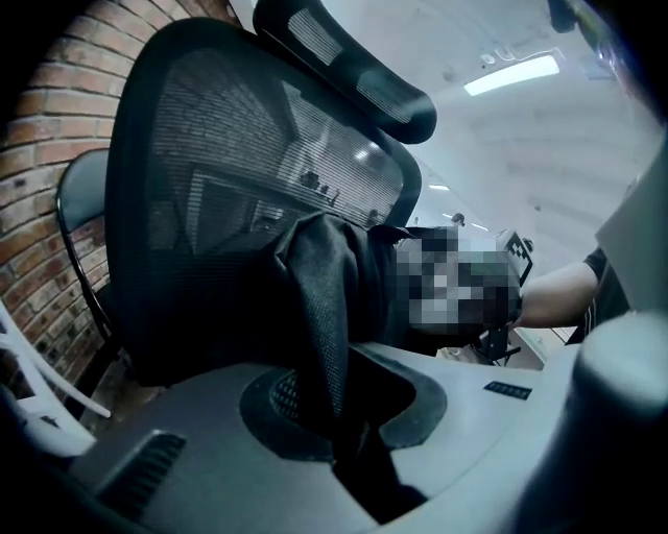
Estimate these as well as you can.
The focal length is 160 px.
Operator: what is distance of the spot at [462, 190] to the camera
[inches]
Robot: It's roughly 99.3 inches from the lens.
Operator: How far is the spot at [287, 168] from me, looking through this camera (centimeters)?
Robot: Roughly 17.6 centimeters from the viewpoint.
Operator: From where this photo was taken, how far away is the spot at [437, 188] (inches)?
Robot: It's about 107.9 inches away.
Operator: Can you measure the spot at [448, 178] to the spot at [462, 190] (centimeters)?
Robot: The distance is about 47.0 centimeters.
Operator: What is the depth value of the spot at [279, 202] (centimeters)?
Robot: The camera is 18.4 centimeters from the spot at [279, 202].
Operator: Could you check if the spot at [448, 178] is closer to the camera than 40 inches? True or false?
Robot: False.
